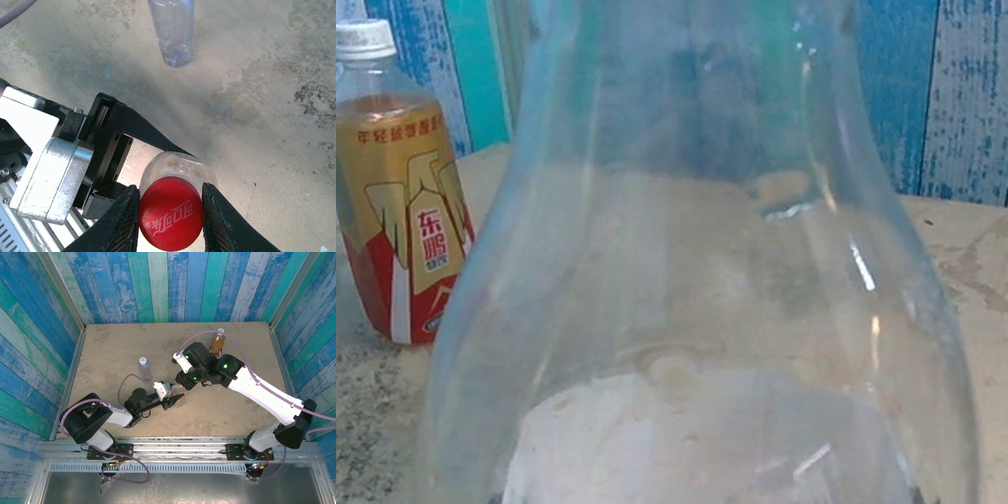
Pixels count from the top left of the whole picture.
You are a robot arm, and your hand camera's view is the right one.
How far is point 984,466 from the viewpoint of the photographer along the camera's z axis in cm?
29.7

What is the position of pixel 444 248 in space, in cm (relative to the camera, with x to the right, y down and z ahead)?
(-13.5, -0.2, 40.8)

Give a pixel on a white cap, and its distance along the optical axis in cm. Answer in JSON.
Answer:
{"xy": [364, 41], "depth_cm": 36.4}

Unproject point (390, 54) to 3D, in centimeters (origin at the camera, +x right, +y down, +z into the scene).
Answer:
(-15.1, -10.6, 37.6)

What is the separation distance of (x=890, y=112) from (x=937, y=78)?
52 mm

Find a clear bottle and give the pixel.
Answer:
(698, 309)

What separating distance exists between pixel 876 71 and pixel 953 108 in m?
0.08

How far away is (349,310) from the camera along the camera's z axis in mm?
465

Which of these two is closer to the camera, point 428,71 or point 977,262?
point 977,262

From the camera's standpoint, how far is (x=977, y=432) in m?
0.32

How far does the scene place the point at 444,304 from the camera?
1.374ft

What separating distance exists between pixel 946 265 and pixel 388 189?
14.47 inches

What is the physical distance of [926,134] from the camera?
63.9 centimetres

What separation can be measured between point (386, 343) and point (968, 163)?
521 mm

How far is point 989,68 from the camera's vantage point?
58.9cm

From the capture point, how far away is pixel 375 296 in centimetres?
40.6

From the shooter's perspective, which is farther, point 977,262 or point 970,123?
point 970,123

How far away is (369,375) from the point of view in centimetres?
39.4

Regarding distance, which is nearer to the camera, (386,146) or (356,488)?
(356,488)
